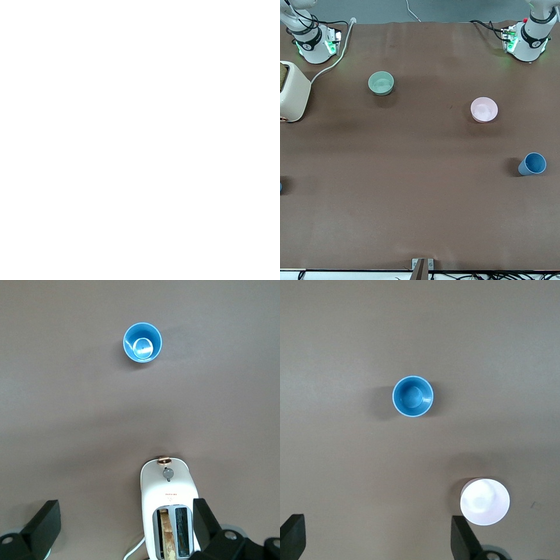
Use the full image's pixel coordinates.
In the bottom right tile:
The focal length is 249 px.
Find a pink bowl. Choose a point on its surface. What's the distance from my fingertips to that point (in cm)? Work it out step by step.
Where the fingertips would meet: pixel (377, 530), depth ≈ 16.4 cm
Pink bowl: pixel (484, 501), depth ≈ 62.9 cm
Ahead = object depth - fingertip depth = 62.9 - 16.4 = 46.5 cm
Right of the fingertips ≈ 24.2 cm
Down from the fingertips ≈ 10.3 cm
Distance = √(ahead² + right² + down²) = √(46.5² + 24.2² + 10.3²) = 53.4 cm
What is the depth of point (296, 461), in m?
0.641
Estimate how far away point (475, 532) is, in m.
0.655
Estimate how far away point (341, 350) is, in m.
0.595
